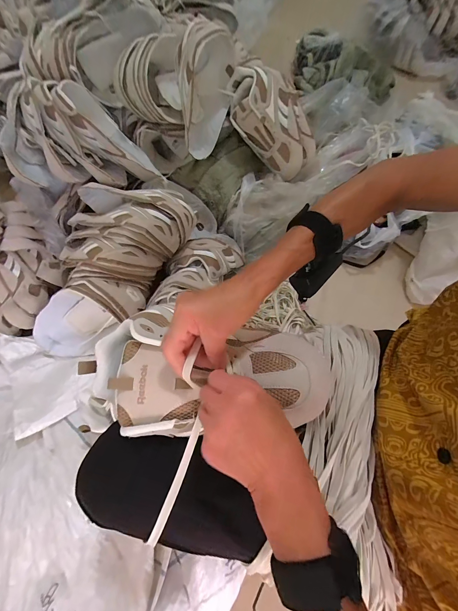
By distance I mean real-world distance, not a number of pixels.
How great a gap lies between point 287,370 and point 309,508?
116mm

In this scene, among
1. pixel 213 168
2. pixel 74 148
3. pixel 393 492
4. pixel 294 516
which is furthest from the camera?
pixel 213 168

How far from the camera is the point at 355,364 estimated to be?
0.298 meters

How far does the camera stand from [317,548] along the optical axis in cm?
16.7

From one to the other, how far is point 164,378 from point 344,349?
0.711 ft

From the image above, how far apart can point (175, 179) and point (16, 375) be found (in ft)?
2.153

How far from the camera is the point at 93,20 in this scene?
56.4 cm

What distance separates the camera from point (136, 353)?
27.6cm

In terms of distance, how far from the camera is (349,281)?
31.01 inches

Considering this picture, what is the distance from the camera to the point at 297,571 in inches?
6.59

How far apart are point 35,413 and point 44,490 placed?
164mm

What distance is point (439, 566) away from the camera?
0.215 m

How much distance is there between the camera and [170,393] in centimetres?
26.3

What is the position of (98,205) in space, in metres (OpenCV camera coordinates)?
(-0.308, -0.241, 0.623)

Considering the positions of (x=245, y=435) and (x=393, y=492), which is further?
(x=393, y=492)

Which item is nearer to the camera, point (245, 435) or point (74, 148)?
point (245, 435)

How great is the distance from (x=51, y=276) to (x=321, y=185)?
744 mm

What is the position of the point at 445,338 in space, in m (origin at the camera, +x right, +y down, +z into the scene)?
(0.222, 0.033, 0.245)

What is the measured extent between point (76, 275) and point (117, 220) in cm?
16.0

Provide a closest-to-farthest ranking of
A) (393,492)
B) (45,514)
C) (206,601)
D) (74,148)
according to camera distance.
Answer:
(393,492) → (206,601) → (45,514) → (74,148)

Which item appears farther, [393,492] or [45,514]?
[45,514]

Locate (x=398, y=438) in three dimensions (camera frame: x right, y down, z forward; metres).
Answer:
(0.174, 0.135, 0.251)

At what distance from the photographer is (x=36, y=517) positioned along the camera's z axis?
0.510 metres
